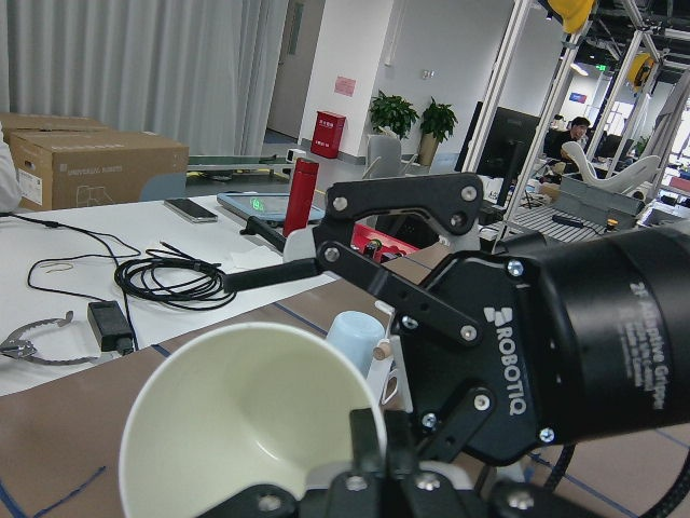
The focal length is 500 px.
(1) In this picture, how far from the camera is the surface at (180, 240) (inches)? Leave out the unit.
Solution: 47.9
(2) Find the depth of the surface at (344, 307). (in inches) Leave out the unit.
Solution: 36.6
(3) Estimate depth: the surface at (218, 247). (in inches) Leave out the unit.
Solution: 48.4
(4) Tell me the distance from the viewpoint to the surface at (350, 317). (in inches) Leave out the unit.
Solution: 21.5
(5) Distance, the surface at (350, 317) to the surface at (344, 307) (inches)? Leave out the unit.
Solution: 15.2
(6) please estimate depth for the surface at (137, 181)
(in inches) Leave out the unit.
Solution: 119.1
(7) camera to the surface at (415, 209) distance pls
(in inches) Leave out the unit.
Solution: 7.2
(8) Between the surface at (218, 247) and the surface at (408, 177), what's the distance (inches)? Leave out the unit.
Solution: 43.3
